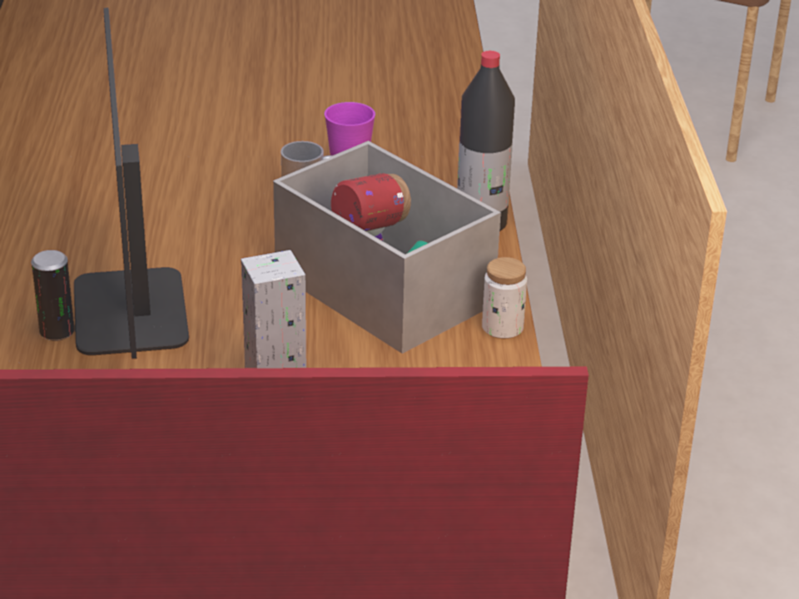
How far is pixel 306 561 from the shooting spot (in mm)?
2324

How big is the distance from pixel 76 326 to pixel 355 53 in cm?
107.5

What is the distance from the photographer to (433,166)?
10.019 ft

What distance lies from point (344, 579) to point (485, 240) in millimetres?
576

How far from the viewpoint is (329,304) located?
2670mm

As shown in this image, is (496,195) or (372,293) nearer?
(372,293)

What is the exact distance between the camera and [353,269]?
101.75 inches

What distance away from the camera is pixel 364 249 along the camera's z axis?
2544 mm

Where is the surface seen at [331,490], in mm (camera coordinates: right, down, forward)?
(-90, 253, 2257)

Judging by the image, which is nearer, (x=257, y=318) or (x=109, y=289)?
(x=257, y=318)

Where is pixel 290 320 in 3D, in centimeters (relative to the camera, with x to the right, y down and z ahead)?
(-15.6, 3.0, 242.6)

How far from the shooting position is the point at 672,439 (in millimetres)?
2572

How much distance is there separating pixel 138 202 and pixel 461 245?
48.4 centimetres

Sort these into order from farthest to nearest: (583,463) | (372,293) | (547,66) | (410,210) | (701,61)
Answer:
(701,61)
(547,66)
(583,463)
(410,210)
(372,293)

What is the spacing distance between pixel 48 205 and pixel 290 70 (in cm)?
66.2

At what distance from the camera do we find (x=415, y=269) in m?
2.51

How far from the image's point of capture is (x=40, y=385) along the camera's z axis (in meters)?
2.14
